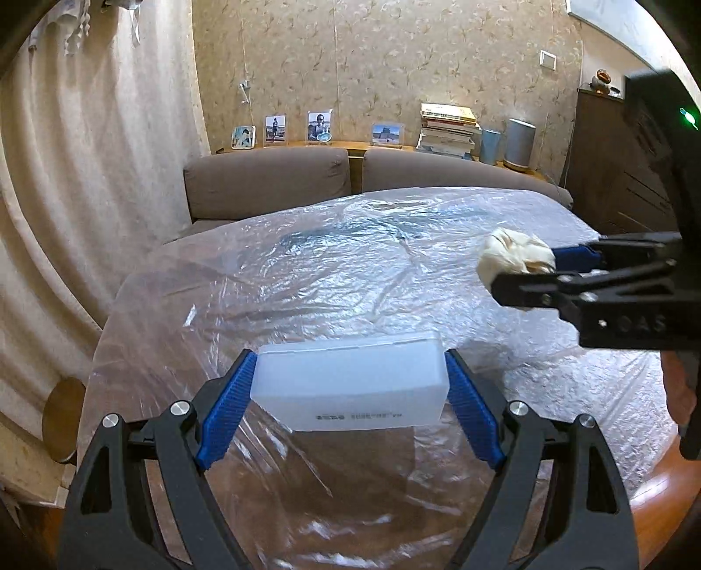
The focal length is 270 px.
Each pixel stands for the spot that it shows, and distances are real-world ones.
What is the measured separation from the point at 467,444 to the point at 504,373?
0.198 feet

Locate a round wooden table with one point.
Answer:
[657, 500]

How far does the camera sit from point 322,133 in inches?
46.07

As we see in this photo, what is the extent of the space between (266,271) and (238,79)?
1.507m

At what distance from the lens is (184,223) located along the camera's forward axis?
1.307 metres

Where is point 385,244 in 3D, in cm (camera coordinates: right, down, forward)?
(4.0, -4.4, 27.3)

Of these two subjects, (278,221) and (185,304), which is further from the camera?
(278,221)

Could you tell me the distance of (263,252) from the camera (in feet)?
0.897

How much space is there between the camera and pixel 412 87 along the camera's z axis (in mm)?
966

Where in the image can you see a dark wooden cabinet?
(614, 167)

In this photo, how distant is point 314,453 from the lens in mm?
132

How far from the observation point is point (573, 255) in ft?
0.445

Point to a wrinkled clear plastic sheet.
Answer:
(333,272)

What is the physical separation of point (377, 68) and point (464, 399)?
136.4 centimetres

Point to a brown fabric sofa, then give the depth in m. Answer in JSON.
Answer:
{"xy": [267, 182], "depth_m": 1.138}

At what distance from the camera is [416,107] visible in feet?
3.379

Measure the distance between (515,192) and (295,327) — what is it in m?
0.427

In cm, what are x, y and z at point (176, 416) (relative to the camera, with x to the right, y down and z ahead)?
(-5.2, 4.0, 6.3)

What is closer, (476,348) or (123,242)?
(476,348)

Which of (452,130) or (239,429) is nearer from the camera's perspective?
(239,429)

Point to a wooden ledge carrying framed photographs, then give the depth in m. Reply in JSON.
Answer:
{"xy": [320, 125], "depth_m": 1.152}

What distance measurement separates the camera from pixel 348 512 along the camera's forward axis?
106 millimetres
